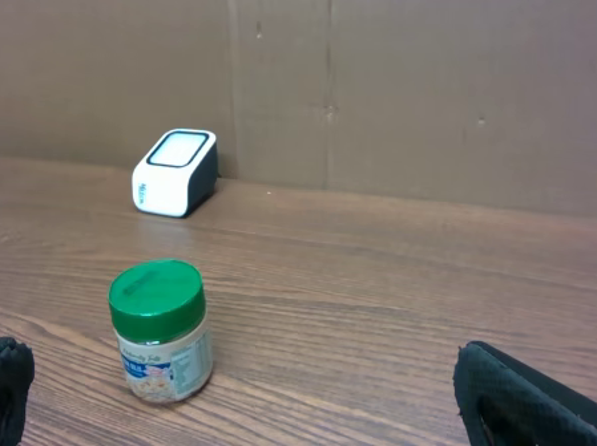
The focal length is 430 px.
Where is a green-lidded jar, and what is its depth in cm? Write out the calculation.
Position in the image: (156, 297)
Opposite edges: (149, 261), (176, 399)
Apparent span = sqrt((176 - 149)**2 + (399 - 261)**2) = 141 px
Actual span ~ 10.0 cm
Depth = focal length * actual span / apparent span = 430 * 10.0 / 141 = 30.5 cm
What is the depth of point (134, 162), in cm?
79.1
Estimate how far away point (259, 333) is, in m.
0.373
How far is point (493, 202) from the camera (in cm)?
56.7
